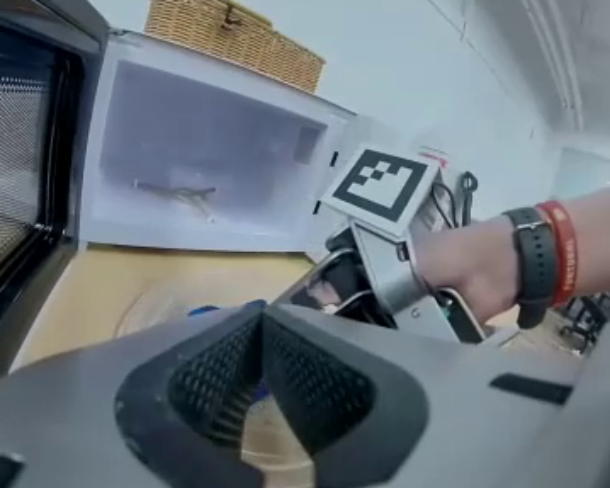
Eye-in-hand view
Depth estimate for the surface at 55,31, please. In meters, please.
~0.067 meters
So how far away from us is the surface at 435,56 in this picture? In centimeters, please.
~143.5 centimeters
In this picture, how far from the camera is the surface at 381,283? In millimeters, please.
~153 millimeters
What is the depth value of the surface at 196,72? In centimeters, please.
~20.7 centimeters
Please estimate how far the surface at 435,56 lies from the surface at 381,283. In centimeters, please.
~202.9 centimeters
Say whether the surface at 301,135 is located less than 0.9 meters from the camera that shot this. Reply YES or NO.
YES
